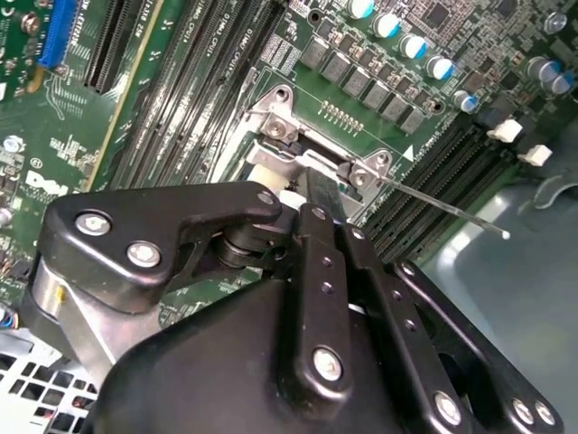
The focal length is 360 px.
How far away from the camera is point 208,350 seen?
0.201ft

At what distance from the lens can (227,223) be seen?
9.9 cm

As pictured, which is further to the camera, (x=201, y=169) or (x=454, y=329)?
(x=201, y=169)

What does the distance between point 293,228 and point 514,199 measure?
5.04 inches

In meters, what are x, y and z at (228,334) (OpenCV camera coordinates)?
(-0.011, 0.022, 0.067)

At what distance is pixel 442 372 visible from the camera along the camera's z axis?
74 mm

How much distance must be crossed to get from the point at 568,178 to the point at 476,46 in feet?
0.23

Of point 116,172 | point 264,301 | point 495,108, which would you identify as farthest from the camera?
point 116,172

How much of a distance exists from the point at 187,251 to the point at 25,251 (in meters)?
0.15

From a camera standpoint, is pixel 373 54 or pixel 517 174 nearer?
pixel 373 54

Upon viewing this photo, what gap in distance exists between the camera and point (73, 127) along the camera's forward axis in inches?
6.27

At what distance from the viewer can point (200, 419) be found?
0.05 metres

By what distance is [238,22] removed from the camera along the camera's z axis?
0.14 m

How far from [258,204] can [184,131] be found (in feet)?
0.23

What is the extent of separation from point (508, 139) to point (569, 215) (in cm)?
4.2

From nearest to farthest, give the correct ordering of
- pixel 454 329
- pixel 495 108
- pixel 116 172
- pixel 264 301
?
1. pixel 264 301
2. pixel 454 329
3. pixel 495 108
4. pixel 116 172

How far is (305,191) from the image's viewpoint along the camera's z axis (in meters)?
0.14

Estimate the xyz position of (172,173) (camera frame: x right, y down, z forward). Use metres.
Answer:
(-0.054, -0.020, 0.169)

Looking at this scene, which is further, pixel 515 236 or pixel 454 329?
pixel 515 236

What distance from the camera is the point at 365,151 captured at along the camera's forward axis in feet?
0.55

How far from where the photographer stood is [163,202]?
0.283 feet

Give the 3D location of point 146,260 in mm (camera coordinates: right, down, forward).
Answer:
(-27, 9, 68)

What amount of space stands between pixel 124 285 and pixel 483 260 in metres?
0.17
